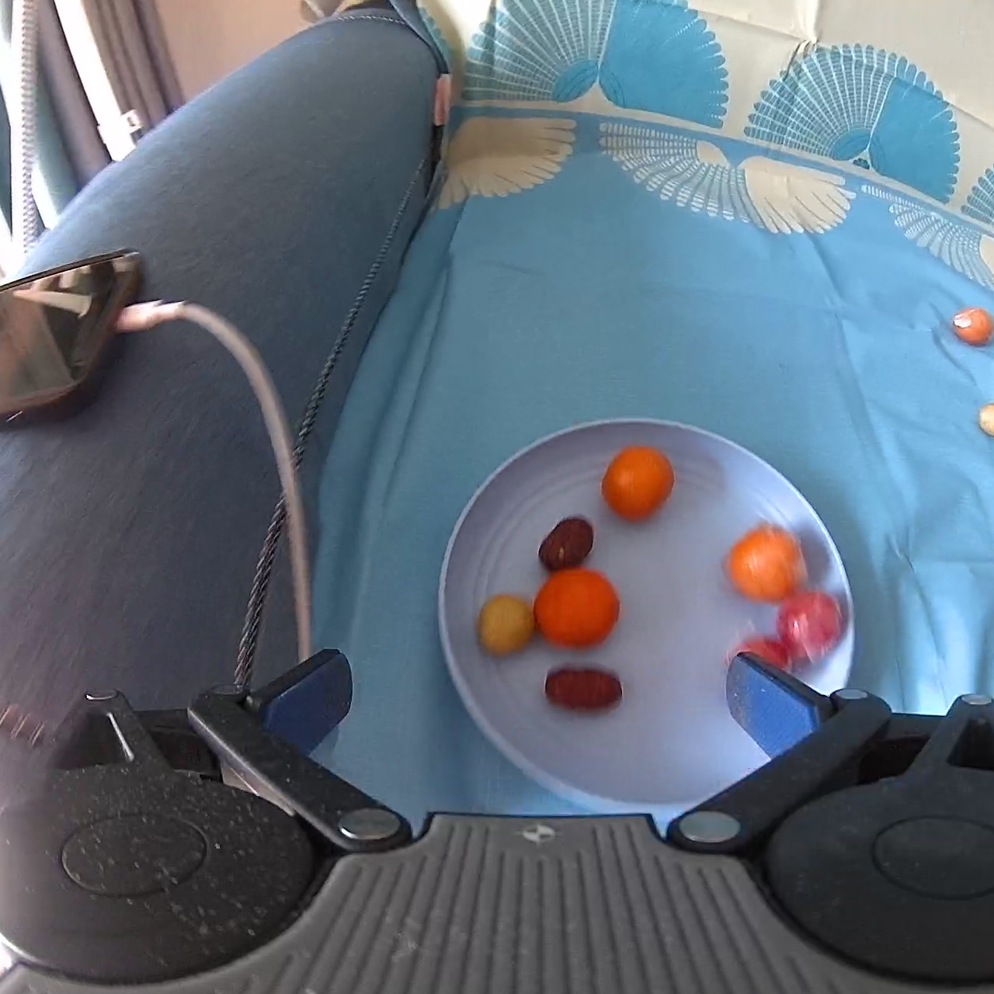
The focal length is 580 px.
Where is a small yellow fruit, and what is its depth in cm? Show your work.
Pixel: (505, 620)
Endpoints: (506, 595), (506, 655)
Apparent size = 655 - 595 = 60 px
Actual size ~ 2.7 cm
Distance = focal length * actual size / apparent size = 580 * 2.7 / 60 = 26.1 cm
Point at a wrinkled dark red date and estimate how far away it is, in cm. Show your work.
Pixel: (583, 689)
Endpoints: (545, 687), (621, 690)
Apparent size = sqrt((621 - 545)**2 + (690 - 687)**2) = 76 px
Actual size ~ 3.4 cm
Distance = focal length * actual size / apparent size = 580 * 3.4 / 76 = 25.9 cm
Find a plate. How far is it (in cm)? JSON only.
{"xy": [669, 745], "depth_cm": 24.3}
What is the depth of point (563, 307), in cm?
38.4
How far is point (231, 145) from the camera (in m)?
0.240
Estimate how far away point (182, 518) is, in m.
0.180
